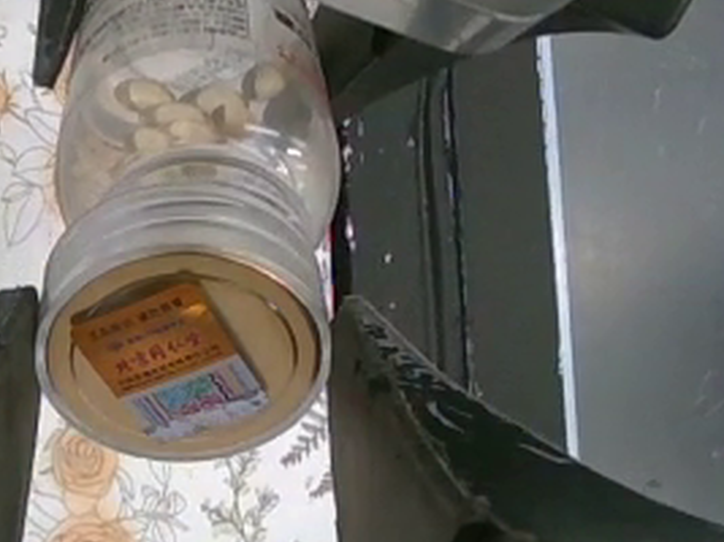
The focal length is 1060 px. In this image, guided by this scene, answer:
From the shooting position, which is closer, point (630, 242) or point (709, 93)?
point (630, 242)

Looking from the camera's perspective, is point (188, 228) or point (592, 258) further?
point (592, 258)

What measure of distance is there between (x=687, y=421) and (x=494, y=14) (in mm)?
526

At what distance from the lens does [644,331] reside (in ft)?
1.885

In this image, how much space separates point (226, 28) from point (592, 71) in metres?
0.437

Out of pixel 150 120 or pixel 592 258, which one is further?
pixel 592 258

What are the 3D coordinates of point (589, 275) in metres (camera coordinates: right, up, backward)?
(0.112, -0.001, -0.556)

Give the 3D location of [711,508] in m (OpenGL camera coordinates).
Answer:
(0.178, -0.121, -0.591)

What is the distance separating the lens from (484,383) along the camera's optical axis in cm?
50.9

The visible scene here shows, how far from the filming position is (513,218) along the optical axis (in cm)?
52.8

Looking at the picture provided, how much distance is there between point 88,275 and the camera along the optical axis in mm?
131

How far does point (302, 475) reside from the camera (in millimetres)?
452

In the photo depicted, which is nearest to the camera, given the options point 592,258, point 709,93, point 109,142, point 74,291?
point 74,291

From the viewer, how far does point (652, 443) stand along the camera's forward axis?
1.872 ft

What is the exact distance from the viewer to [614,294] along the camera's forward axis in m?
0.565

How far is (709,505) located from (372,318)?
50.2 cm

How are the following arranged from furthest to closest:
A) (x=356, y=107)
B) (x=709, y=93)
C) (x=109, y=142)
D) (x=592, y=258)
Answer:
(x=709, y=93) → (x=592, y=258) → (x=356, y=107) → (x=109, y=142)

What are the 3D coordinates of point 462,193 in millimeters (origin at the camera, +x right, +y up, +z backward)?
(46, 37, -510)

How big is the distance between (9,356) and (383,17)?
0.057 m

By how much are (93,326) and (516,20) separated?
69 mm

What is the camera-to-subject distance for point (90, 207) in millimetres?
148

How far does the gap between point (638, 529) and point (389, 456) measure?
33 millimetres

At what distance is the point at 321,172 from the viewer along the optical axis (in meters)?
0.165
